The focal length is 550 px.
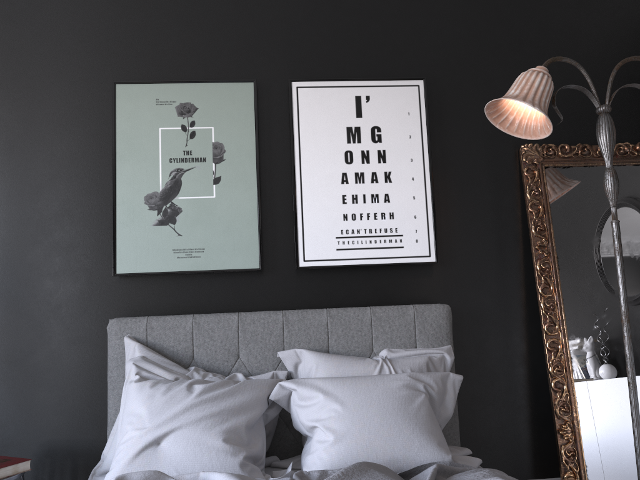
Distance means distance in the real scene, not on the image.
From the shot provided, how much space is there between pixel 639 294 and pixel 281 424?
208cm

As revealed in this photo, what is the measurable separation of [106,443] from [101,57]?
207 centimetres

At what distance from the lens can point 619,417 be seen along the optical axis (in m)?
2.93

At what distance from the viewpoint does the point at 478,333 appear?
10.1 feet

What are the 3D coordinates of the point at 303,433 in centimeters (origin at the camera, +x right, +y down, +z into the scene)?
(-7, 80, 242)

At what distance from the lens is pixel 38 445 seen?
9.39 feet

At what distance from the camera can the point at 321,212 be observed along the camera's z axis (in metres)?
3.05

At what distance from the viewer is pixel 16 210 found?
118 inches

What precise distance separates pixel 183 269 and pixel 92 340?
61cm

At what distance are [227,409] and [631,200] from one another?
8.30ft

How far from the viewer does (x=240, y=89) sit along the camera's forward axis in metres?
3.10

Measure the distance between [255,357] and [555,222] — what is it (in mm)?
1826

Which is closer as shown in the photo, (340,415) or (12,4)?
(340,415)

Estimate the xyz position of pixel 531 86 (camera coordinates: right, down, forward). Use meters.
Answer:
(0.94, -0.73, 2.47)

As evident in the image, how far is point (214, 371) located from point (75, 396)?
0.77 m

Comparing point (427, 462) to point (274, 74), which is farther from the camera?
point (274, 74)

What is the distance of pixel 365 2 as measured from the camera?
3.27 m

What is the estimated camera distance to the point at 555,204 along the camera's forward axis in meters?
3.15

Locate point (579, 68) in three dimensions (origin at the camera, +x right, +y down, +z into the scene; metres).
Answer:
(1.21, -0.85, 2.59)

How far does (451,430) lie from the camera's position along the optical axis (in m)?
2.86

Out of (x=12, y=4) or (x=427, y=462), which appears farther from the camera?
(x=12, y=4)
